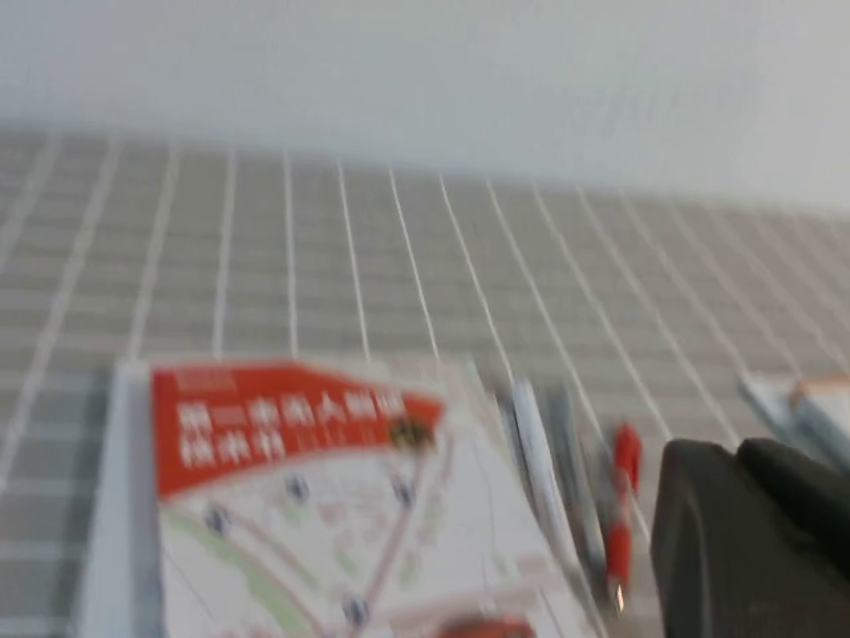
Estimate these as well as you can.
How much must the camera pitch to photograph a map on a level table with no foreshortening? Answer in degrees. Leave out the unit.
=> 55
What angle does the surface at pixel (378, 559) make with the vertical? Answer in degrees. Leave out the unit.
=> 90
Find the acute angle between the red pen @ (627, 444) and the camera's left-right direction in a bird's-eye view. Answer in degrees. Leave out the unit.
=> 75
